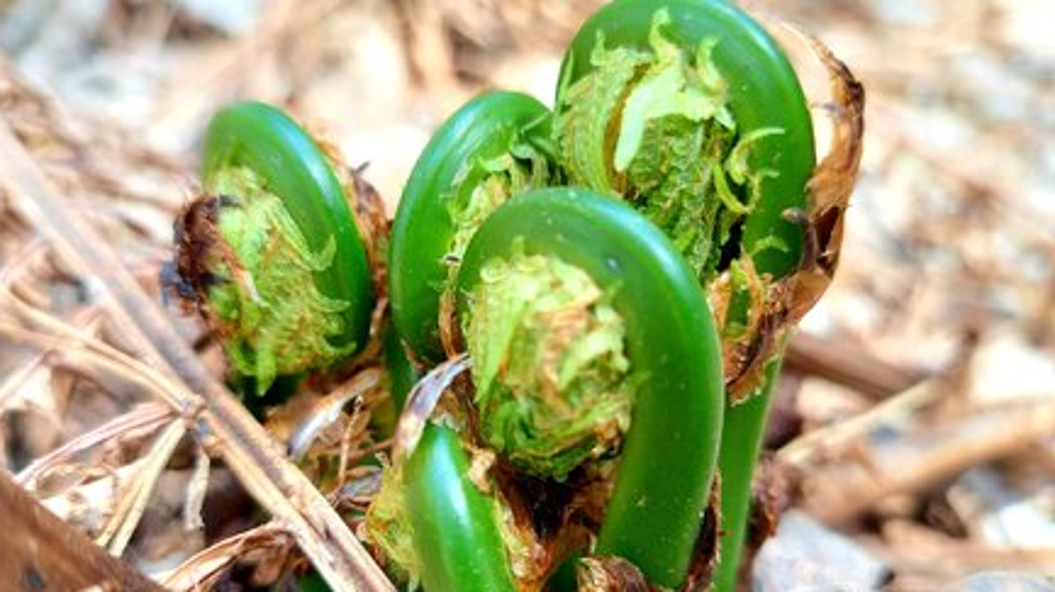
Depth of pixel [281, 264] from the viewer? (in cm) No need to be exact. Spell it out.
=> Twenty-eight centimetres
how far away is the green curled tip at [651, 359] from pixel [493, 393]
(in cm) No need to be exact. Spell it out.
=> Two centimetres
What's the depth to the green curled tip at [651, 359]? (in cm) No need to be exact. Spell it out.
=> Twenty-five centimetres
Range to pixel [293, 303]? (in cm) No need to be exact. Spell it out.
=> Twenty-eight centimetres
